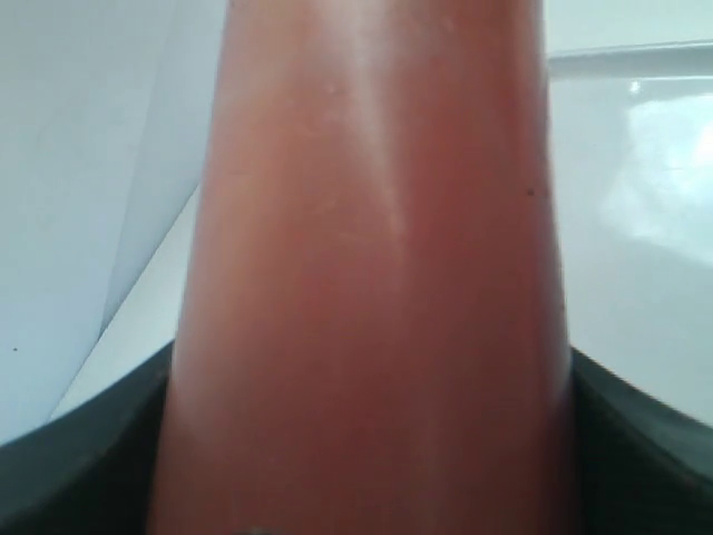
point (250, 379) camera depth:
8 cm
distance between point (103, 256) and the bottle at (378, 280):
52 cm
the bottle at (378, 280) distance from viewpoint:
7 cm
